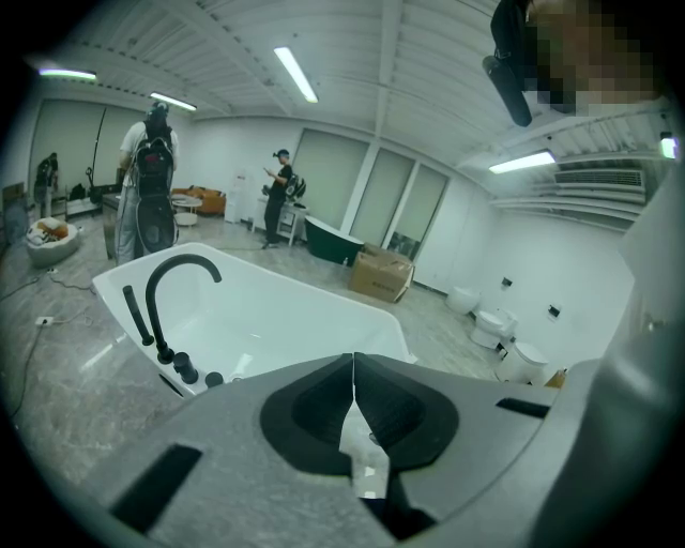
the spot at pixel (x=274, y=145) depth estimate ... 2.9 m.
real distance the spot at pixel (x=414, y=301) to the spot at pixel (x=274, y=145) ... 4.4 m.
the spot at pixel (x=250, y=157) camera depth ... 3.0 m.
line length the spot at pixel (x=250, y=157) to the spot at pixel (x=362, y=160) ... 2.6 m.
